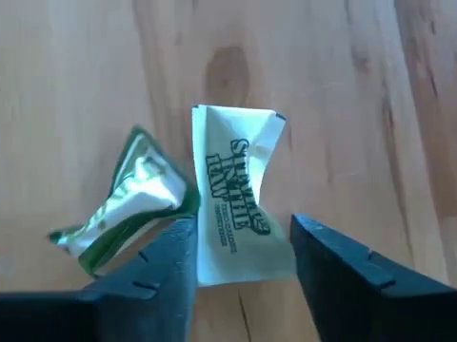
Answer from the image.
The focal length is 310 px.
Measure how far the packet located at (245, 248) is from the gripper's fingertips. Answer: 15 mm
